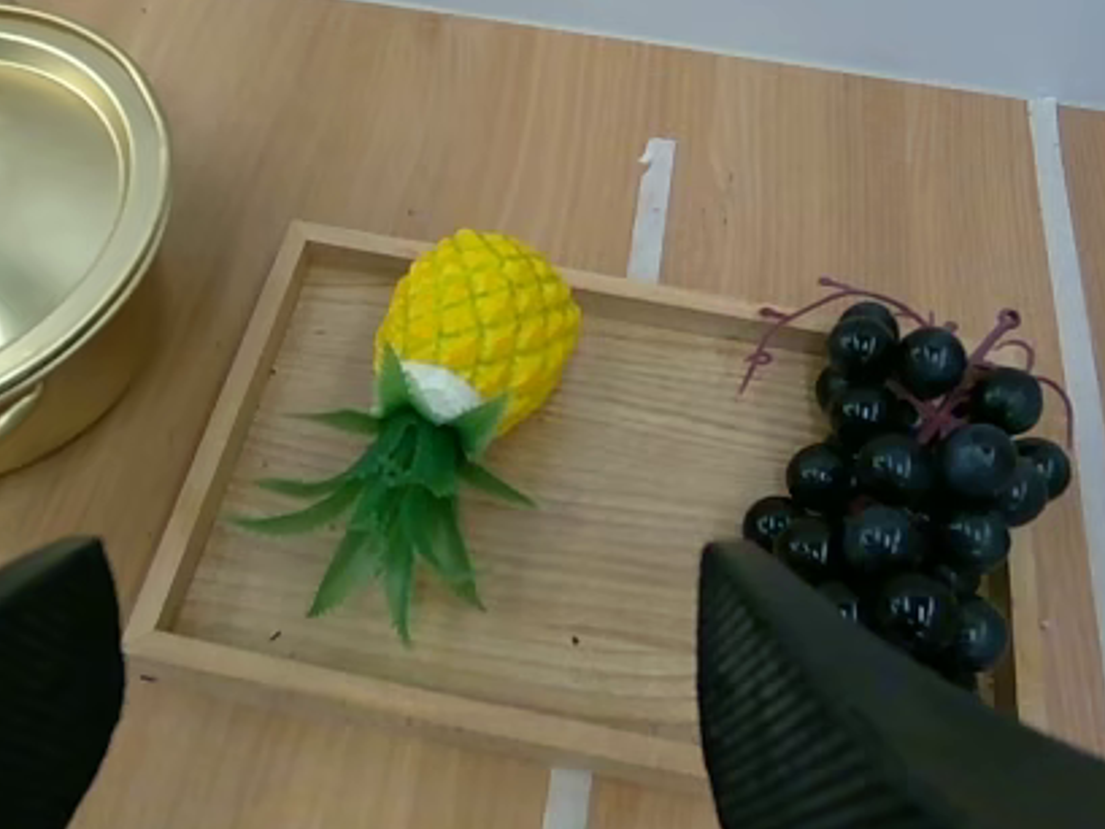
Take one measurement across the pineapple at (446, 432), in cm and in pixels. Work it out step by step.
True size ≈ 12.2 cm
Endpoints: (328, 609), (556, 270)
Apparent size = √((556 − 328)² + (609 − 270)²) = 409 px
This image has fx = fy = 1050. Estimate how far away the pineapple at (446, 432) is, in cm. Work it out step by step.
Distance = focal length × true size ÷ apparent size = 1050 × 12.2 ÷ 409 = 31.3 cm
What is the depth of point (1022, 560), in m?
0.320
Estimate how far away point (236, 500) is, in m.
0.338
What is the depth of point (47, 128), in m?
0.341
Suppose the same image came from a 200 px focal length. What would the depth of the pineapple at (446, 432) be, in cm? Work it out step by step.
Distance = focal length × true size ÷ apparent size = 200 × 12.2 ÷ 409 = 6.0 cm
